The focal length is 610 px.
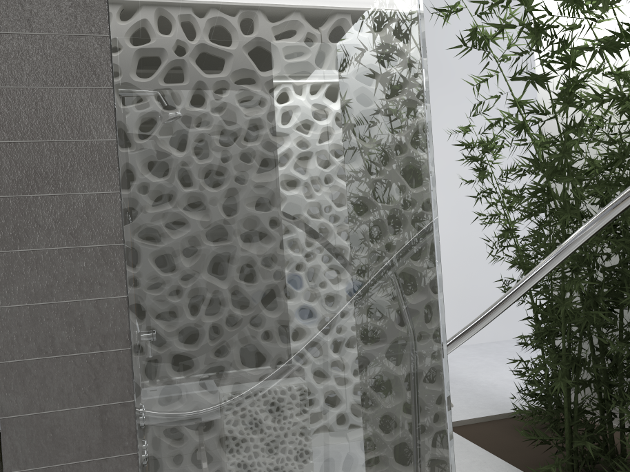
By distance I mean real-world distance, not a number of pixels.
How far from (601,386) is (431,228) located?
3.47 m

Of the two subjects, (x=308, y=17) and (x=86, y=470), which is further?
(x=308, y=17)

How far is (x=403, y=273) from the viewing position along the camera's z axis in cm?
177

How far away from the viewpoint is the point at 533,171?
477 centimetres

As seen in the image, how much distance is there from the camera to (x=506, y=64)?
9834 millimetres

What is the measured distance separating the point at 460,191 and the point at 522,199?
5.00 m

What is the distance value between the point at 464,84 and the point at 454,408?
5.52 meters

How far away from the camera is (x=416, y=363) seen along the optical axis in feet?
5.80

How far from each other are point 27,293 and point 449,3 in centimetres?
936

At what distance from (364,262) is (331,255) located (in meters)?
0.10

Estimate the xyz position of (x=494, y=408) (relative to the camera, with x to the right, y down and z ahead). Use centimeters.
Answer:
(175, 169, 592)

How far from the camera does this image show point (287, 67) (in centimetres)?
169

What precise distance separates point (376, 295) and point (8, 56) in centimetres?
113

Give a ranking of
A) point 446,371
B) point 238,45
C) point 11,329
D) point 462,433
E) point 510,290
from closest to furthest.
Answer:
point 11,329
point 238,45
point 446,371
point 510,290
point 462,433

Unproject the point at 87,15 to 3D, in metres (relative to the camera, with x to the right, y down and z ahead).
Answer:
(-0.58, -0.56, 1.56)

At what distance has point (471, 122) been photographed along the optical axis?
963 centimetres

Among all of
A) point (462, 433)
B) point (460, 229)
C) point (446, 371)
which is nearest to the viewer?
point (446, 371)

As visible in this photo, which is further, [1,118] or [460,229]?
[460,229]

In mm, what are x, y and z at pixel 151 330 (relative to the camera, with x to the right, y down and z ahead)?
(-421, 243, 1576)

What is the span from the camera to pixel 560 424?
4377mm

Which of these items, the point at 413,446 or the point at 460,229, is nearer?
the point at 413,446

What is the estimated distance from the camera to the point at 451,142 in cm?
952

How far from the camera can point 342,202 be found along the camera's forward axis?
172cm
